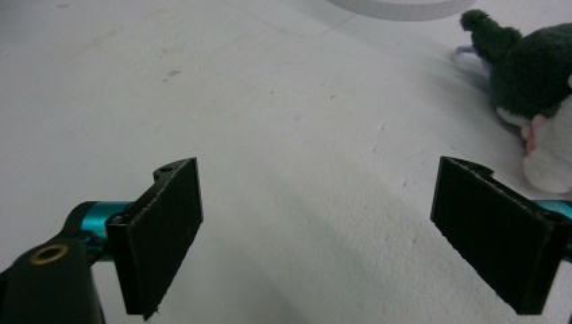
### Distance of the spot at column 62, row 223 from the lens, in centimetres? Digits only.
15.5

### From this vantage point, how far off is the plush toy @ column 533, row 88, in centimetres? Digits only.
15.8

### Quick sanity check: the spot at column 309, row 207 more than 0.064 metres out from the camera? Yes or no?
Yes

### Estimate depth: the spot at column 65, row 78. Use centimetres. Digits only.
23.2

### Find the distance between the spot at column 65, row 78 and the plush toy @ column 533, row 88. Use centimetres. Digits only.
32.0

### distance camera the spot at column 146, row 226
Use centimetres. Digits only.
6.9

